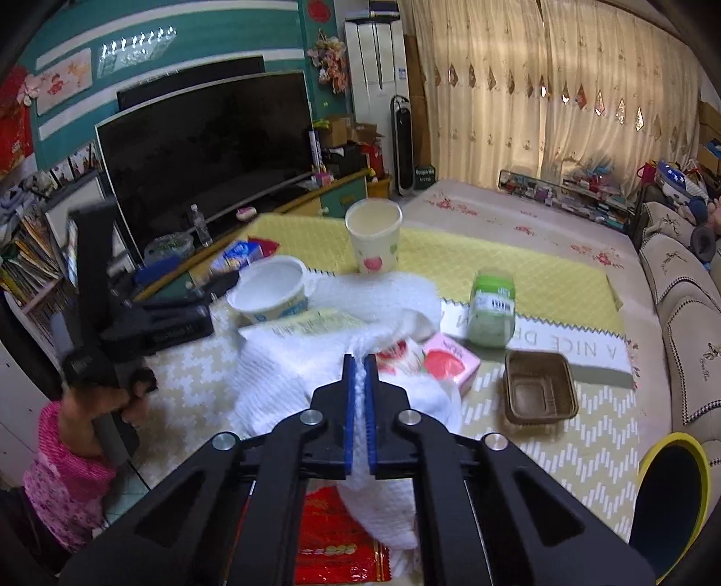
- What's the camera's distance to pixel (188, 238)? [m] A rough figure will do.
- 1.2 m
- distance from camera to pixel (405, 176)? [m] A rough figure will do.
- 2.3 m
- how far away is pixel (225, 209) from pixel (188, 238)
[m] A rough figure will do.
- 0.4 m
- Does pixel (559, 370) lie farther from the camera than pixel (315, 103)? (yes/no)
- no
- How far apart, point to point, are pixel (405, 176) and pixel (248, 302)? [m] A rough figure will do.
- 2.3 m
- So how far away from us is pixel (225, 209) in this picture? [m] A rough figure will do.
- 1.5 m
- How far into the scene is pixel (427, 162), counting from the camera? [m] A rough figure will do.
- 2.5 m
- the depth at pixel (248, 302)? [m] A rough figure will do.
- 0.3 m
